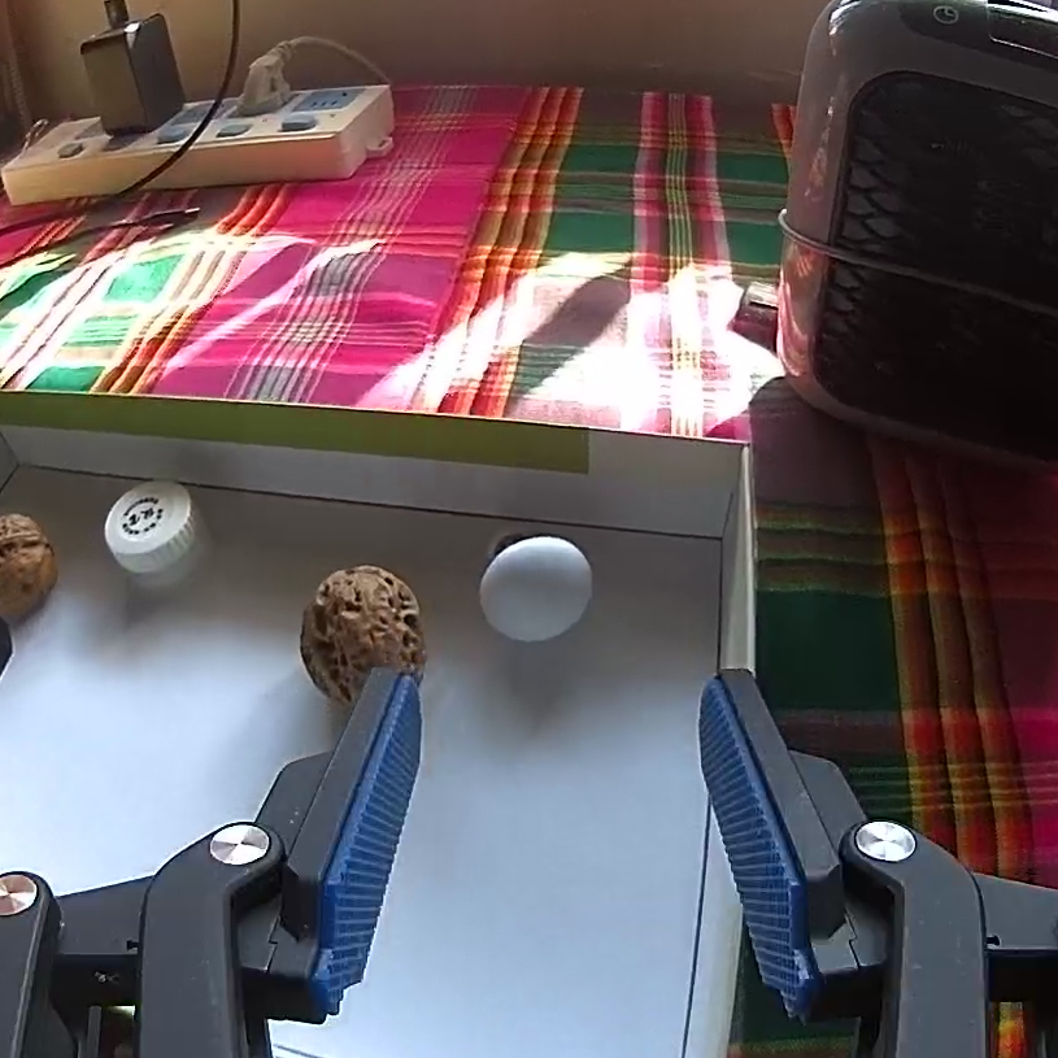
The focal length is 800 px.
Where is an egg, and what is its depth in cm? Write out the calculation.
Position in the image: (540, 582)
Endpoints: (479, 589), (591, 589)
Size in the image = 591 - 479 = 112 px
True size: about 2.5 cm
Distance = focal length * true size / size in the image = 800 * 2.5 / 112 = 17.9 cm
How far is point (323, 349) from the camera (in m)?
0.27
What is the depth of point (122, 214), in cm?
36.8
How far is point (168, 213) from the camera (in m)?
0.35
